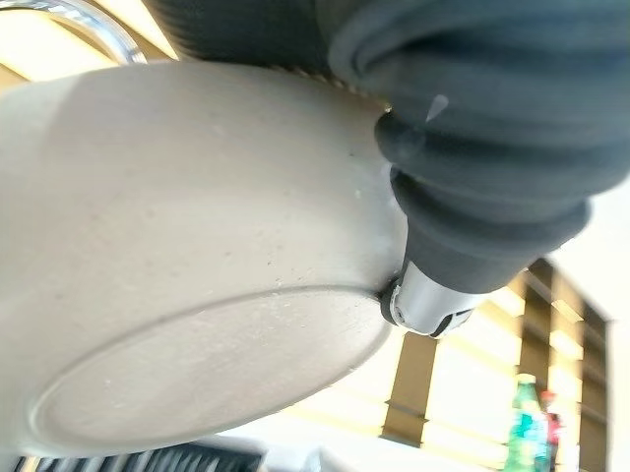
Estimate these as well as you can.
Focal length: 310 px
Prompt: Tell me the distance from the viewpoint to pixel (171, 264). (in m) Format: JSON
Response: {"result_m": 0.088}

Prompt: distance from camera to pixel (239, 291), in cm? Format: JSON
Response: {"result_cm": 10.1}

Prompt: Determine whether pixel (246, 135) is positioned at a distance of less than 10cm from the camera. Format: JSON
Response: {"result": true}

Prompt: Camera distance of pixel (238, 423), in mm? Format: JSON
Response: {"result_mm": 203}

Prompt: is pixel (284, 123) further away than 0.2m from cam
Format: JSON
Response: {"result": false}

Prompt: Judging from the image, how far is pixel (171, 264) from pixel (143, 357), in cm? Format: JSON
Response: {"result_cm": 4.2}

